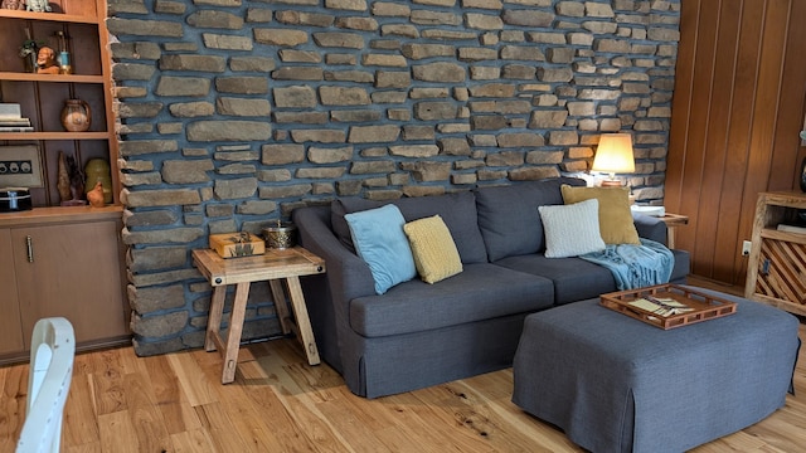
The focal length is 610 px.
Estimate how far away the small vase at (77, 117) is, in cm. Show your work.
Edges: (76, 98), (76, 132)
Real size ≈ 18.2 cm
Size in the image = 132 - 98 = 34 px
Depth = focal length × real size / size in the image = 610 × 18.2 / 34 = 326.5 cm
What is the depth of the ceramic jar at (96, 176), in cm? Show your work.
Edges: (102, 157), (105, 203)
Real size ≈ 25.7 cm
Size in the image = √((105 - 102)² + (203 - 157)²) = 46 px
Depth = focal length × real size / size in the image = 610 × 25.7 / 46 = 340.8 cm
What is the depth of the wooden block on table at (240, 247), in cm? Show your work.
Edges: (209, 247), (265, 242)
Real size ≈ 28.1 cm
Size in the image = √((265 - 209)² + (247 - 242)²) = 56 px
Depth = focal length × real size / size in the image = 610 × 28.1 / 56 = 306.1 cm
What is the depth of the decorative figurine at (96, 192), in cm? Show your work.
Edges: (99, 181), (99, 207)
Real size ≈ 14.2 cm
Size in the image = 207 - 181 = 26 px
Depth = focal length × real size / size in the image = 610 × 14.2 / 26 = 333.2 cm
